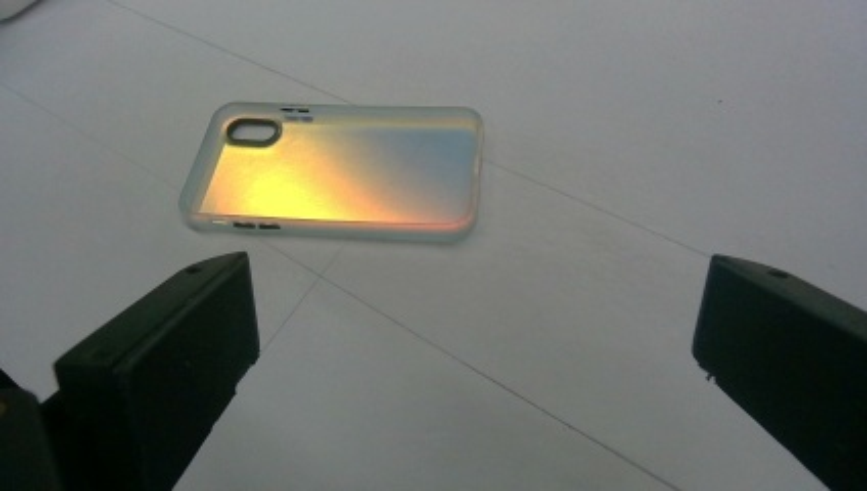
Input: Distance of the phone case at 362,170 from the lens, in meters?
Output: 0.229 m
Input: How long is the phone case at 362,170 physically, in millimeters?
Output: 155 mm
